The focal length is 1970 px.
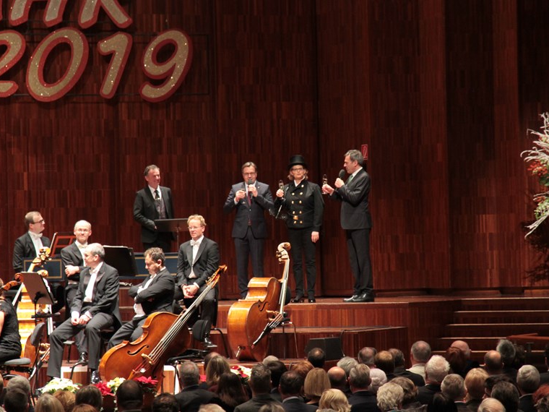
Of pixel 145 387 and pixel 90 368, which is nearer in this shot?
pixel 145 387

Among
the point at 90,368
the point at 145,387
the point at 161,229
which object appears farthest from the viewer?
the point at 161,229

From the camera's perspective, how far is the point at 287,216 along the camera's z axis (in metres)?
20.0

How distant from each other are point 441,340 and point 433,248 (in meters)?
3.05

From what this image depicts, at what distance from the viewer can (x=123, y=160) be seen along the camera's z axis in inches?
890

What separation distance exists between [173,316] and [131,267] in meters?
2.76

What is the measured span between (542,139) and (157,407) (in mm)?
12392

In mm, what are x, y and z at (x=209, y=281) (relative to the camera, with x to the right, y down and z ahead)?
(-552, 638, 16668)

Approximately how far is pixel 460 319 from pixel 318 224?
1801mm

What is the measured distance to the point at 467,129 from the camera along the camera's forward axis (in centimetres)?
2258

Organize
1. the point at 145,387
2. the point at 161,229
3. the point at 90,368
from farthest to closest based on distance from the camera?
the point at 161,229 → the point at 90,368 → the point at 145,387

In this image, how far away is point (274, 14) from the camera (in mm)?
23081

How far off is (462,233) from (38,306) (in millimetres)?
6633

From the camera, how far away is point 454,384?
10.1 metres

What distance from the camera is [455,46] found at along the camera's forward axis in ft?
74.1

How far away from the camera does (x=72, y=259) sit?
18049mm

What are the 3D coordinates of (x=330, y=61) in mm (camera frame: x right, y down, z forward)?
(652, -1686, 22930)

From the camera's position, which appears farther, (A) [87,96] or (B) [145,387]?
(A) [87,96]

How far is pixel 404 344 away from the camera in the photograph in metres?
18.9

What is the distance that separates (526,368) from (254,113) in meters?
12.4

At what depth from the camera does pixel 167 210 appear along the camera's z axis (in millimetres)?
20678

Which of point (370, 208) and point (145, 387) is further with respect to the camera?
point (370, 208)

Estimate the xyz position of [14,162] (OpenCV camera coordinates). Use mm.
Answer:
(-2917, -483, 22192)
